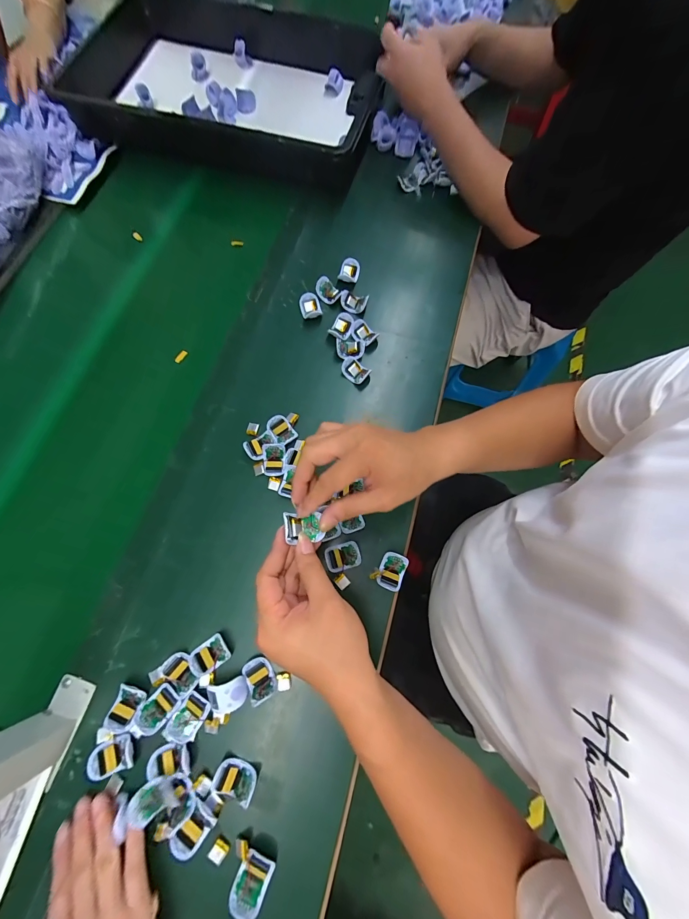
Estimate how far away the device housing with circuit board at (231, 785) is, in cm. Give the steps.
Edges: (243, 759), (224, 799)
Physical span ≈ 4.6 cm
Apparent span = sqrt((243 - 224)^2 + (799 - 759)^2) = 44 px
Focal length ≈ 330 px
Depth = focal length * physical span / apparent span = 330 * 4.6 / 44 = 34.5 cm
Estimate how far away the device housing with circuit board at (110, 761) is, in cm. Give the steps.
Edges: (106, 734), (106, 779)
Physical span ≈ 4.7 cm
Apparent span = 779 - 734 = 45 px
Depth = focal length * physical span / apparent span = 330 * 4.7 / 45 = 34.5 cm
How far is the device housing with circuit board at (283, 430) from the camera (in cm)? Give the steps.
Edges: (266, 432), (297, 432)
Physical span ≈ 4.3 cm
Apparent span = 297 - 266 = 31 px
Depth = focal length * physical span / apparent span = 330 * 4.3 / 31 = 45.8 cm
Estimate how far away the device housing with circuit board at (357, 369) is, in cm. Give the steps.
Edges: (342, 361), (366, 381)
Physical span ≈ 4.6 cm
Apparent span = sqrt((366 - 342)^2 + (381 - 361)^2) = 31 px
Depth = focal length * physical span / apparent span = 330 * 4.6 / 31 = 49.0 cm
